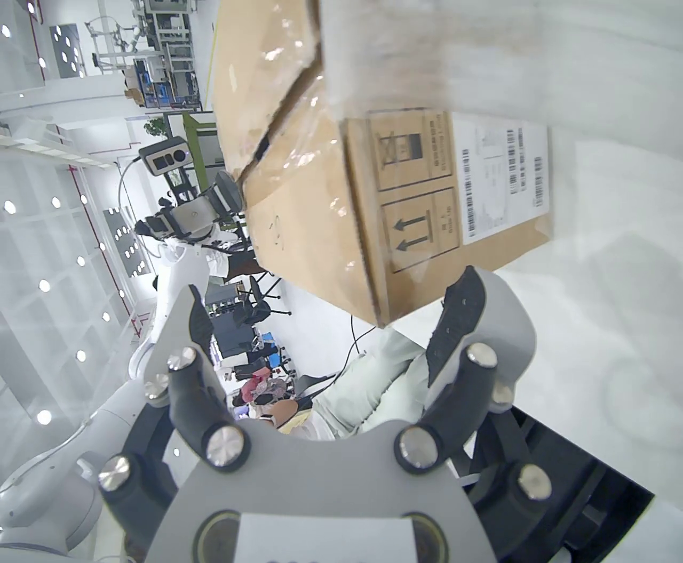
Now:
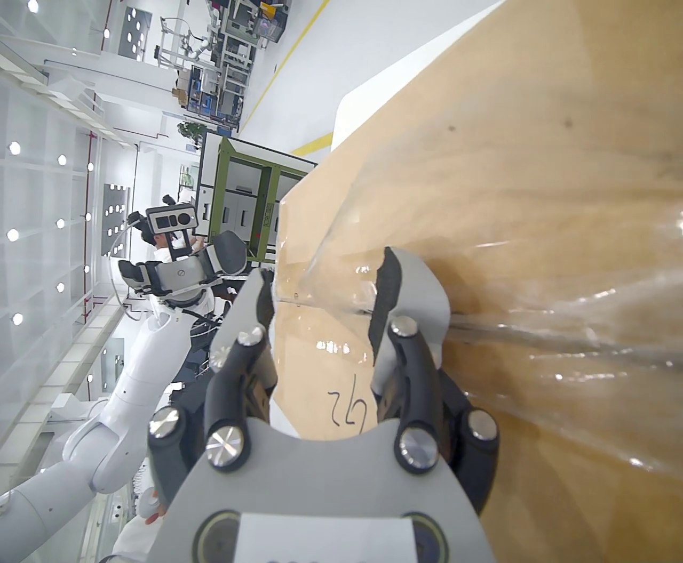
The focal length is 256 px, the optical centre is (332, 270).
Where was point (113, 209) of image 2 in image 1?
[121, 231]
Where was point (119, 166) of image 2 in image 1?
[108, 189]
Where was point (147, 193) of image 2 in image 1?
[144, 205]
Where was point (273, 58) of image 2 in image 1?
[207, 16]
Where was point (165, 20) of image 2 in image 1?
[90, 24]
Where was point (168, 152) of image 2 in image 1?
hidden
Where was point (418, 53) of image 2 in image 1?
out of view
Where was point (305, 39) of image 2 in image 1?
out of view
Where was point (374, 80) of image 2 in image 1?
out of view
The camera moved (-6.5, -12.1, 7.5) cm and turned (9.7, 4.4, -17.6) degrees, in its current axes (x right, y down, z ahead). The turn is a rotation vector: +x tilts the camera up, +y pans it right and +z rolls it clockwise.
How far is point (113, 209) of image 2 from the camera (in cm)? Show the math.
Match in image 1: (121, 231)
Lens distortion: too large to triangulate
Depth ≈ 557.8 cm
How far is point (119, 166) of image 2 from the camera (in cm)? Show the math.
Match in image 1: (108, 189)
Lens distortion: too large to triangulate
Depth ≈ 557.1 cm
